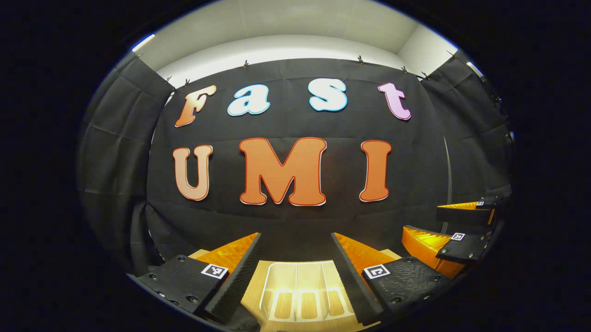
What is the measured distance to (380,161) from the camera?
600 millimetres

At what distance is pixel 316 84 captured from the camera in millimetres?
650

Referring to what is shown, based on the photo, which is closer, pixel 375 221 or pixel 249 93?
pixel 375 221

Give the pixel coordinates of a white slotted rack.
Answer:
(300,295)

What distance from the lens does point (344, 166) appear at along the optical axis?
0.60m

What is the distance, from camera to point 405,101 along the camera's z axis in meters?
0.63

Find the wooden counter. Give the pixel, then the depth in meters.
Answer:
(258, 276), 0.484 meters

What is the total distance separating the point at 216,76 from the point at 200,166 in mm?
712

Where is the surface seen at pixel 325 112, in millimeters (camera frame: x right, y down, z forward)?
(143, -295, 632)

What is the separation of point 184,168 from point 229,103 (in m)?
0.47

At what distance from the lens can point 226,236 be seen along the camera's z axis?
612 mm

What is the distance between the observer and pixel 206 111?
676 mm

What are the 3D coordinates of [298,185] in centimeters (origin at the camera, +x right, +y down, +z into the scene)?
(1.2, 8.0, 60.6)

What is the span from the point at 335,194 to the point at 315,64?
0.84 metres

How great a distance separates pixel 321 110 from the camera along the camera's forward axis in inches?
24.99

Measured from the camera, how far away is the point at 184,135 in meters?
0.67

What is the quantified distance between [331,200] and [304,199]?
118mm
